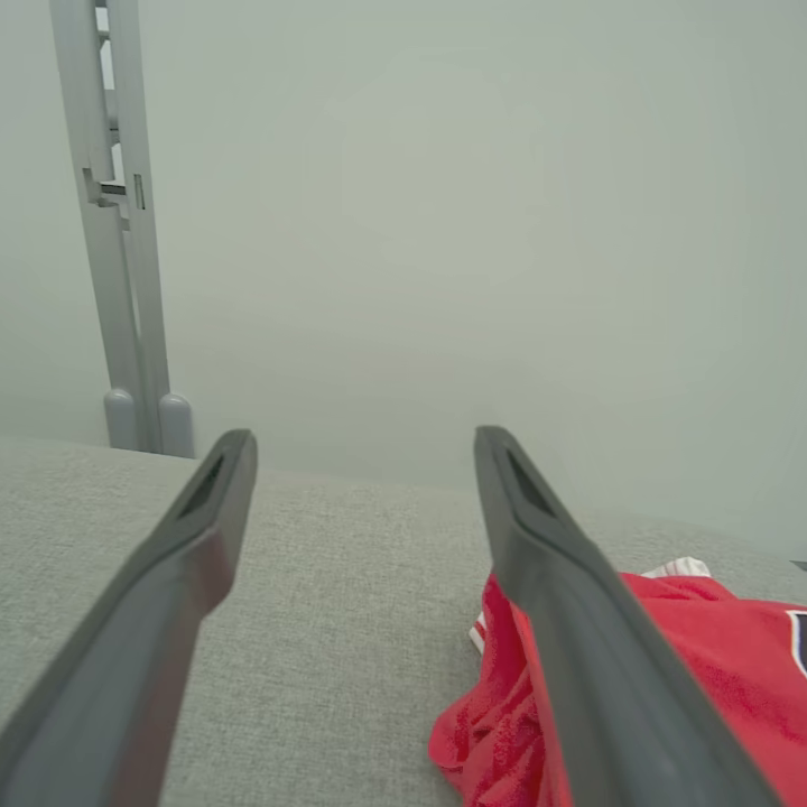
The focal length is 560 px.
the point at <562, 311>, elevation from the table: 2.6 in
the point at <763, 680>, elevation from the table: 2.2 in
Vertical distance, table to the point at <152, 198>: 5.3 in
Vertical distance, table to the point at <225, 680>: 0.0 in
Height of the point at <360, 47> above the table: 11.4 in
